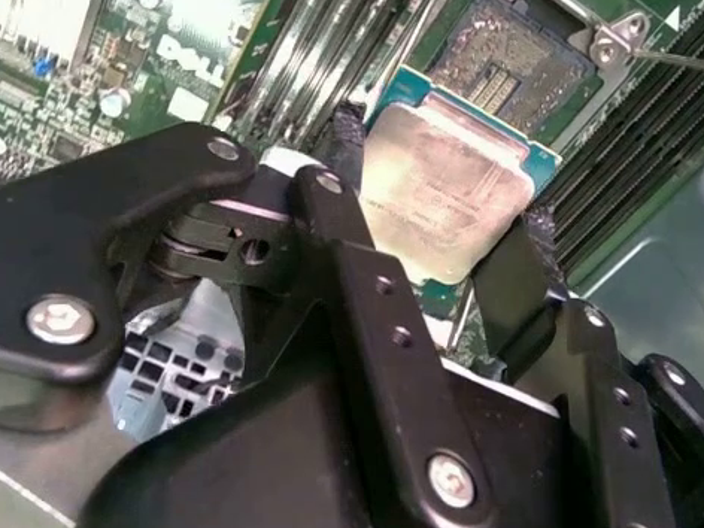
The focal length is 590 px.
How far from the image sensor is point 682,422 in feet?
0.331

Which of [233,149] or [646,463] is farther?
[233,149]

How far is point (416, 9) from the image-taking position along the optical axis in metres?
0.199

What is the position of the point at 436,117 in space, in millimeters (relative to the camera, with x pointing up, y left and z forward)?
(33, -19, 132)

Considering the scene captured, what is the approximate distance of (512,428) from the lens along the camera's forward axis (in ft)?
0.278

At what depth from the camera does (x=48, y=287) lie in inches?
2.58

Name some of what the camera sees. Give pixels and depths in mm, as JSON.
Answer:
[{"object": "cpu", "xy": [440, 188], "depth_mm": 140}]

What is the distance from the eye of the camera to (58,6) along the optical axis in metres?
0.202

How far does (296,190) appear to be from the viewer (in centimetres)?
10.9

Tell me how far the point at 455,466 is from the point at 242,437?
0.023 metres

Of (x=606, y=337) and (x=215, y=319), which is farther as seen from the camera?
(x=215, y=319)

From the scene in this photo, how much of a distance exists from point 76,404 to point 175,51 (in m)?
0.185

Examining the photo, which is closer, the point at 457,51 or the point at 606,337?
the point at 606,337

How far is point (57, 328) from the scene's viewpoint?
0.062 m

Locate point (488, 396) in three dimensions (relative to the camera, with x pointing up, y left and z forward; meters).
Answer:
(-0.020, -0.020, 0.088)

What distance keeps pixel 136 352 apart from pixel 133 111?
5.20 inches

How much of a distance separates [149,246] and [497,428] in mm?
58

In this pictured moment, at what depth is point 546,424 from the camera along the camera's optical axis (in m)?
0.089
